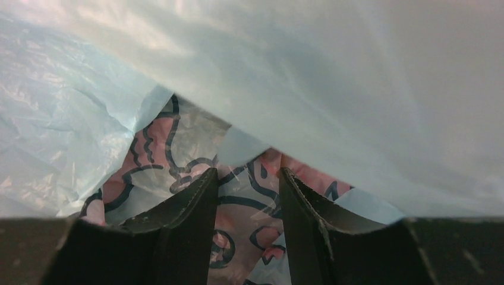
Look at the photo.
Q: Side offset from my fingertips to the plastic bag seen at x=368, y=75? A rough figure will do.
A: Something like 0.08 m right.
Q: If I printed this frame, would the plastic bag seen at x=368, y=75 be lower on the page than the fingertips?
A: No.
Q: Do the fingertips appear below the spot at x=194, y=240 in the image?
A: No.
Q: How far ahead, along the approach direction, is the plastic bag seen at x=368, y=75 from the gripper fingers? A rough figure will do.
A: Around 0.06 m forward.
